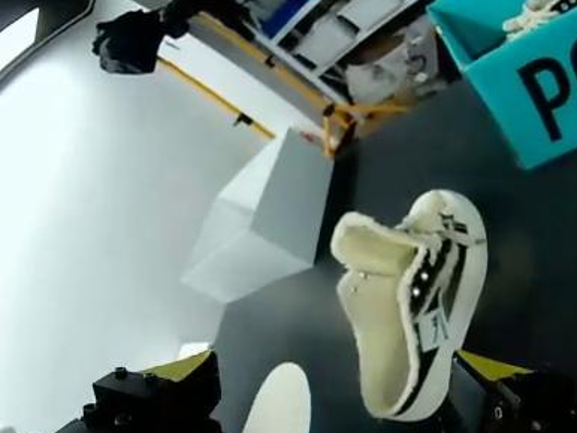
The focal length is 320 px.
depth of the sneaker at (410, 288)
0.241 m
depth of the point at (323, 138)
2.559 m
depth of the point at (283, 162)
0.632 m
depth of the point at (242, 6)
1.835 m
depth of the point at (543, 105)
0.223 m
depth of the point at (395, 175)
0.514 m
